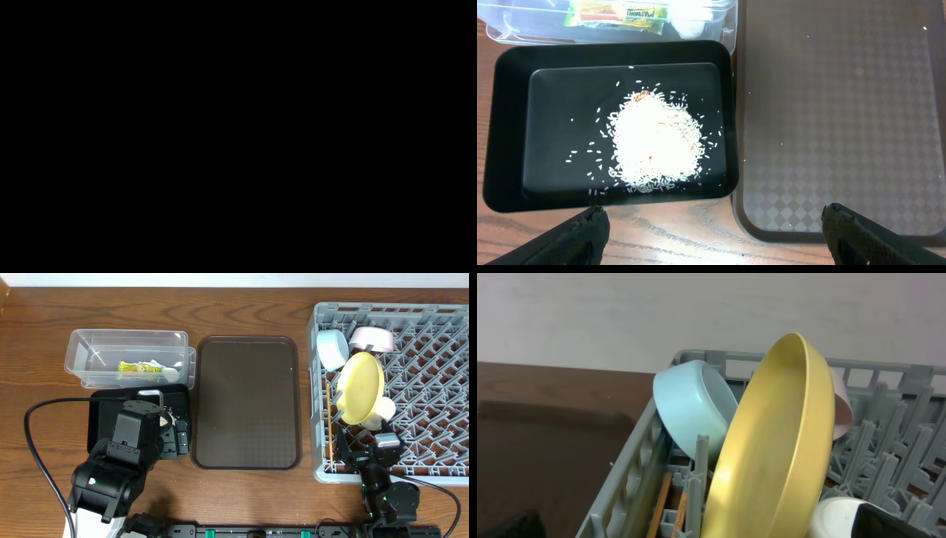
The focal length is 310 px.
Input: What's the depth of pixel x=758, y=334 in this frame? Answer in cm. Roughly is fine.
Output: 57
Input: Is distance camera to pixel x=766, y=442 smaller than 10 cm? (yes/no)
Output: no
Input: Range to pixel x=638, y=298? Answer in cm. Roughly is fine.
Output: 55
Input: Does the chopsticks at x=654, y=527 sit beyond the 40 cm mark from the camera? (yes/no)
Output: no
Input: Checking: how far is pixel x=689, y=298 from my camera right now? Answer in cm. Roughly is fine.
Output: 55
